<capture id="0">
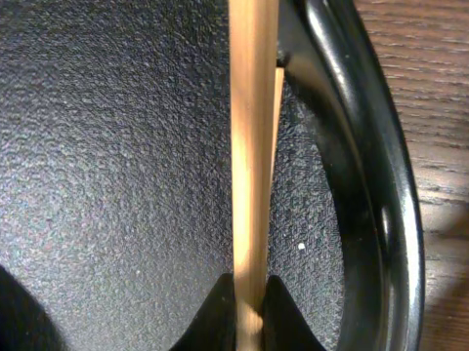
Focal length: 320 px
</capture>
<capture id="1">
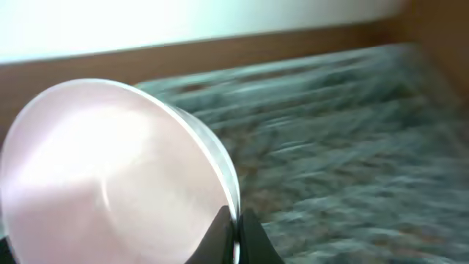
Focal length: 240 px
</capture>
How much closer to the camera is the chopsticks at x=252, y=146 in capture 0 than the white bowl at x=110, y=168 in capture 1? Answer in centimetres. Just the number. 8
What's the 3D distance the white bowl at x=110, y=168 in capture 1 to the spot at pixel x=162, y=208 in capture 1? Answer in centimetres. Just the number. 4
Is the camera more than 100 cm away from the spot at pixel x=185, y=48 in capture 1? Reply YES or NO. NO
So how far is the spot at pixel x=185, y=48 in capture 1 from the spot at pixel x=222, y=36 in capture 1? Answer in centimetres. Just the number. 9
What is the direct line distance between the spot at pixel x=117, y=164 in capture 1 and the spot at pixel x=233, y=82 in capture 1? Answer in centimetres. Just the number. 28
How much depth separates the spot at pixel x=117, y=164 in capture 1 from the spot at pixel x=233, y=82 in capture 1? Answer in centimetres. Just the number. 25
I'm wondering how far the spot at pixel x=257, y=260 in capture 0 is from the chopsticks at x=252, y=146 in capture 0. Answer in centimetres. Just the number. 3
